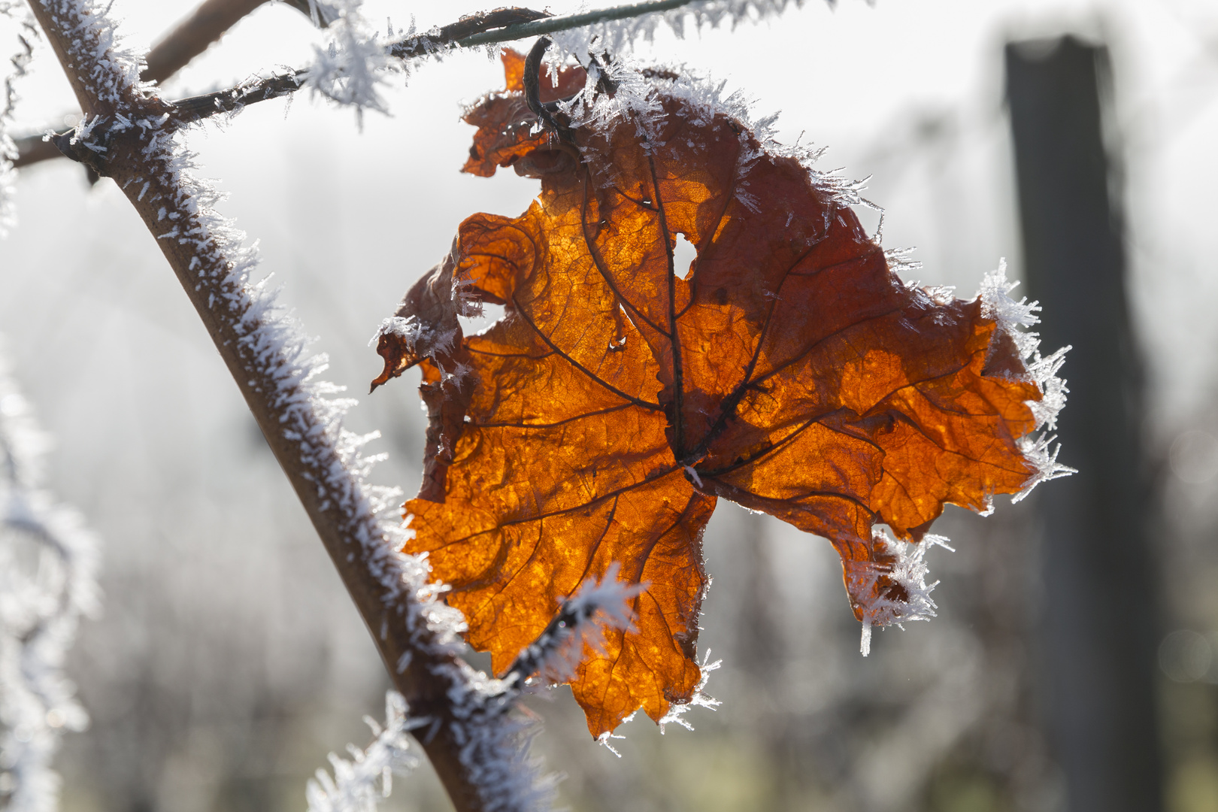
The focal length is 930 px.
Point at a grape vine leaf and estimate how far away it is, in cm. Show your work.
Location: (685, 385)
Endpoints: (378, 351), (1050, 409)
Apparent size = √((1050 - 378)² + (409 - 351)²) = 674 px
Real size ≈ 9.5 cm
Distance = focal length × real size / apparent size = 930 × 9.5 / 674 = 13.1 cm
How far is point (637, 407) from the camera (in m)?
0.133
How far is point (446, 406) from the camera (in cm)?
12.6
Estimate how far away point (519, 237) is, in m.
0.131
